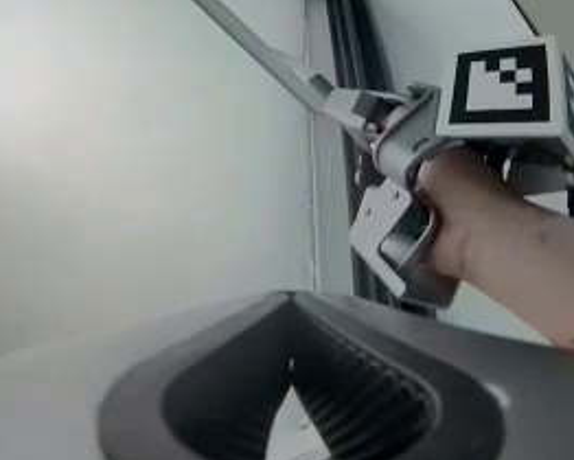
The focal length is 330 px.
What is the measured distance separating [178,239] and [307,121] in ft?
0.945

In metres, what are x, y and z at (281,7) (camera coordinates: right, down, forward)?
(-0.012, -0.360, 0.459)

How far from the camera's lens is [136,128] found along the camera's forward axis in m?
0.223

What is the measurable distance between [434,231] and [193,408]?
154mm

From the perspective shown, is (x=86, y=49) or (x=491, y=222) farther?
(x=86, y=49)

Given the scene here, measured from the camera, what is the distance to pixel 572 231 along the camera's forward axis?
139mm

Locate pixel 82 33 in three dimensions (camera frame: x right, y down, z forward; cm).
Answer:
(-15.0, -13.1, 18.6)

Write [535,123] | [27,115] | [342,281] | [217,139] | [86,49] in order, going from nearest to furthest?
[535,123], [27,115], [86,49], [217,139], [342,281]

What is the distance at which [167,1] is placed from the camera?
0.841 ft

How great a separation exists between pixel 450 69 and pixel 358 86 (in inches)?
11.59

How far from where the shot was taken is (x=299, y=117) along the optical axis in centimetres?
43.7

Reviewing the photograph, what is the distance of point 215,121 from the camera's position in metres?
0.296

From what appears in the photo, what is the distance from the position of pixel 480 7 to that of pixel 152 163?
548 mm

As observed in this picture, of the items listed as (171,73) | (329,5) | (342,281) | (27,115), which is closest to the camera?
(27,115)

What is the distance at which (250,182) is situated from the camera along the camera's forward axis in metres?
0.326

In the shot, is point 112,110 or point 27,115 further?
point 112,110

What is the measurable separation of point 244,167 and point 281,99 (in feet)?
0.463

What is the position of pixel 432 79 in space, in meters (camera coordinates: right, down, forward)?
(0.229, -0.224, 0.448)

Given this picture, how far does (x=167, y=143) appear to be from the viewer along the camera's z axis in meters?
0.246

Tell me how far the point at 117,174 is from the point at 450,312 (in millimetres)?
376

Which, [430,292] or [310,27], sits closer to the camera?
[430,292]

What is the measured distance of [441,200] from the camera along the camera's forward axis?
0.173 meters

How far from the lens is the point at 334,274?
0.383 meters
